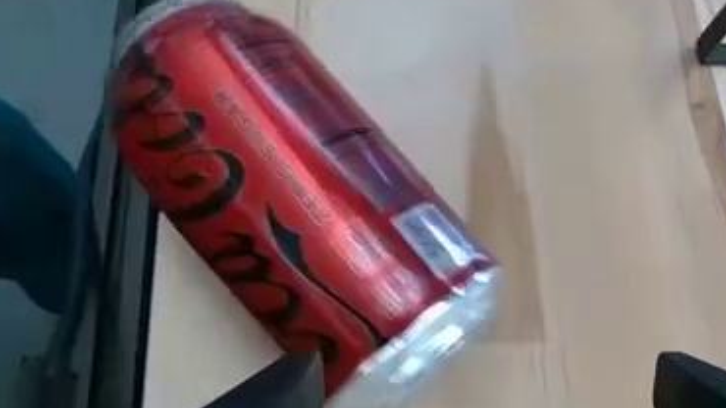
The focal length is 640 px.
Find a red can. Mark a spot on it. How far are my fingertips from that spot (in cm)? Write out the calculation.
Where the fingertips would meet: pixel (506, 372), depth ≈ 10.9 cm
Red can: pixel (301, 204), depth ≈ 17.1 cm
Ahead = object depth - fingertip depth = 17.1 - 10.9 = 6.2 cm
Right of the fingertips ≈ -4.9 cm
Down from the fingertips ≈ -3.4 cm
Straight-line distance = sqrt(ahead^2 + right^2 + down^2) = sqrt(6.2^2 + (-4.9)^2 + (-3.4)^2) = 8.6 cm
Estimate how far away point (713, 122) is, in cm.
27.3
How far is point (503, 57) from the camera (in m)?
0.268
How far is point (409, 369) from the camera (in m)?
0.179
